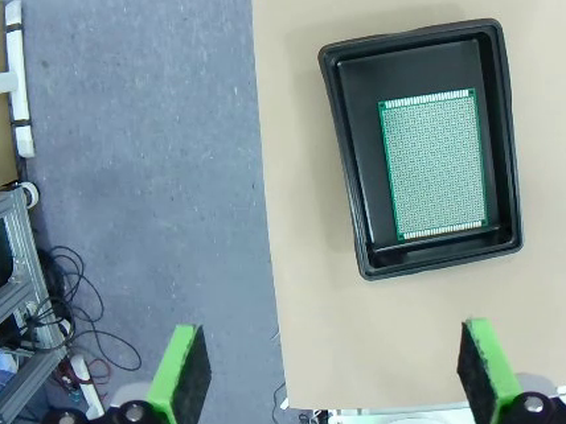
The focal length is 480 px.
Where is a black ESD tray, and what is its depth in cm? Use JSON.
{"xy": [448, 57], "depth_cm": 35.8}
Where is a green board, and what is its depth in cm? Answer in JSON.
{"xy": [431, 132], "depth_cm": 37.8}
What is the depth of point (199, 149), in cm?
130.2
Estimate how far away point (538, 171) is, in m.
0.388
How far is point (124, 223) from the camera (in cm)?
137.3
